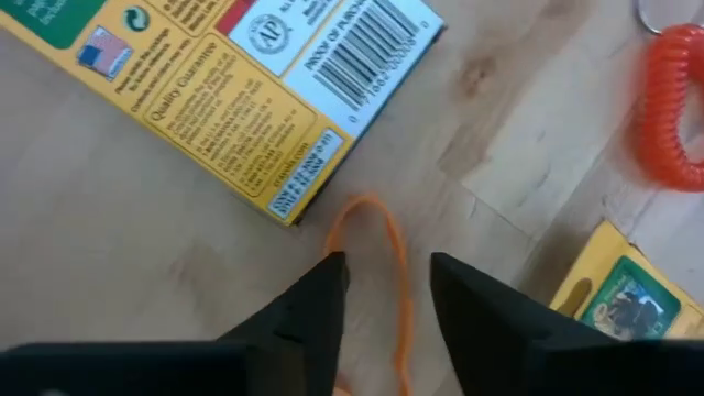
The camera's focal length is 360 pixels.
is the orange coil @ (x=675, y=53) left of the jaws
No.
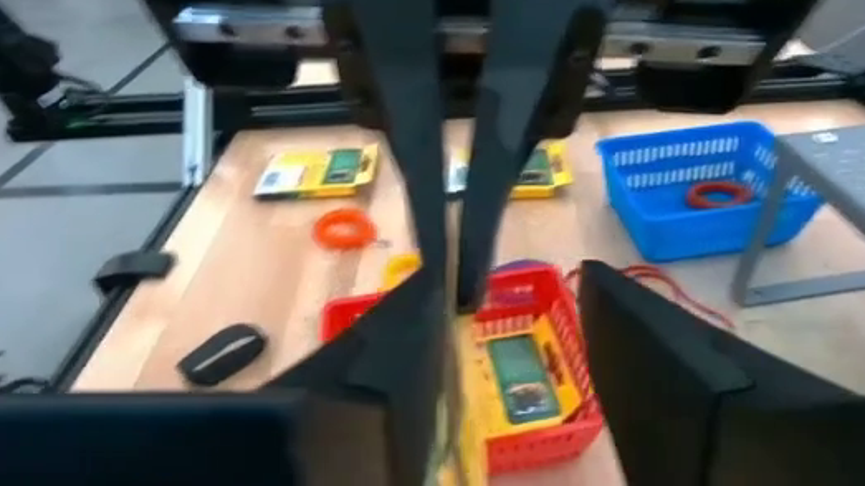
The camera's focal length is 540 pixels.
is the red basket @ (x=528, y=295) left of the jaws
No.
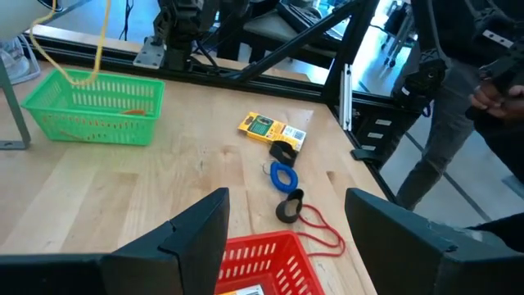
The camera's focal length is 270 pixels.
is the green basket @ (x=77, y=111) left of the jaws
Yes.
